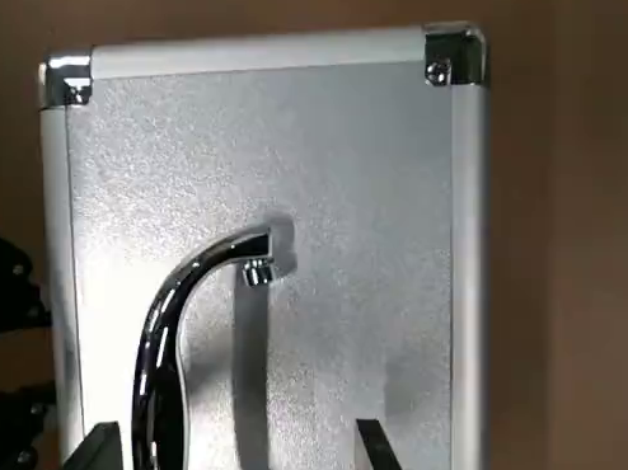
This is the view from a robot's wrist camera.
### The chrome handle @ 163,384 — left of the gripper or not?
Yes

